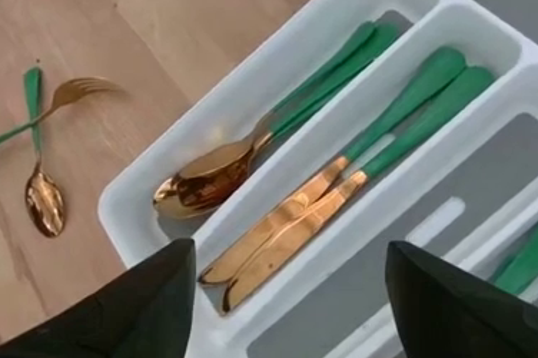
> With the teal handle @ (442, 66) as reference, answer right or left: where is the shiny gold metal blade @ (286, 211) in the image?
left
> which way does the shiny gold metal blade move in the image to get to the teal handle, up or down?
up
